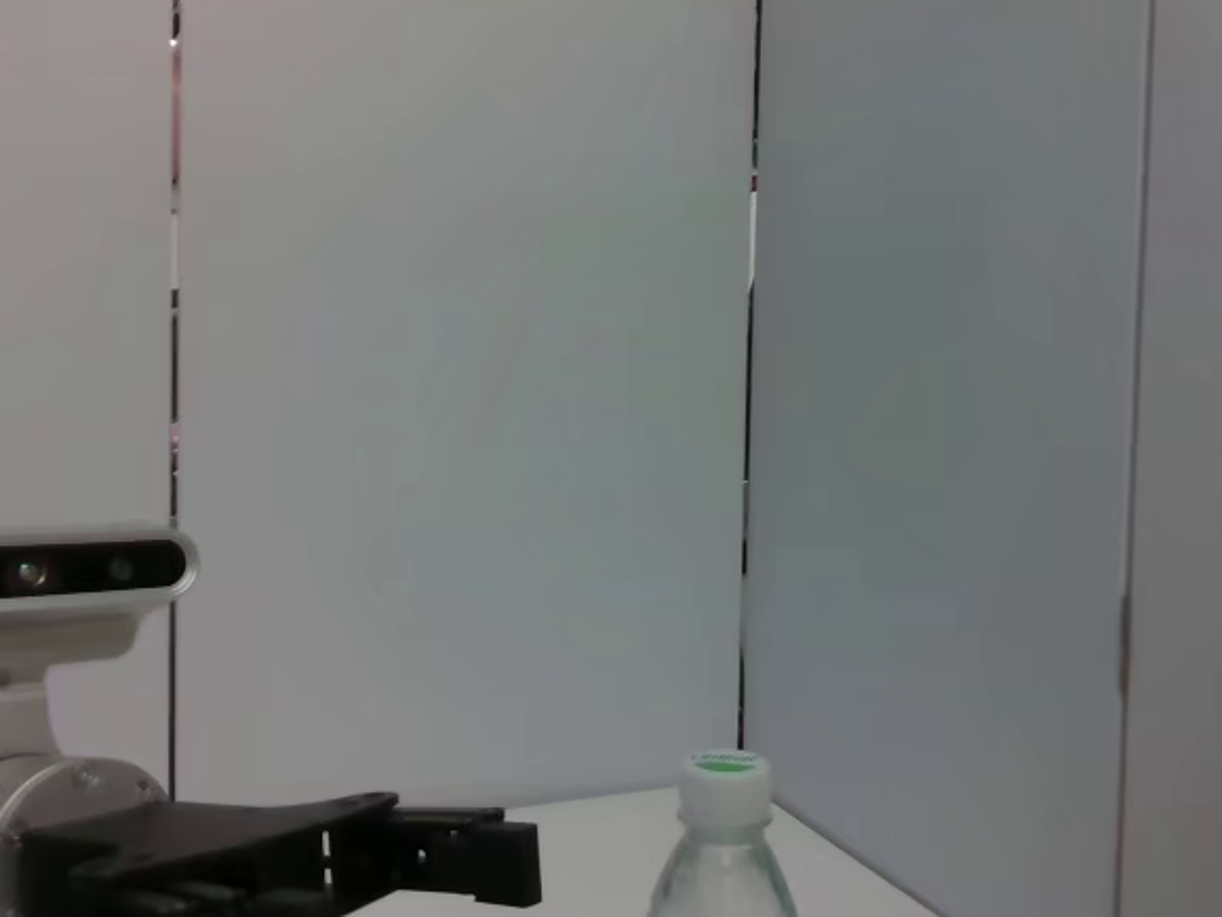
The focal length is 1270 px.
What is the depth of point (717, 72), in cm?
94.1
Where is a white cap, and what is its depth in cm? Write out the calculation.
Position in the image: (723, 785)
Opposite edges: (679, 789), (770, 789)
Size in pixels = 770 - 679 = 91 px
Real size ≈ 3.1 cm
Distance from the camera = focal length · real size / size in pixels = 1270 · 3.1 / 91 = 43.3 cm
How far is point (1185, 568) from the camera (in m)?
0.58
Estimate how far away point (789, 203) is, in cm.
90.7
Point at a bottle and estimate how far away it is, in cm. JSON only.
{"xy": [723, 873], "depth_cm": 43.5}
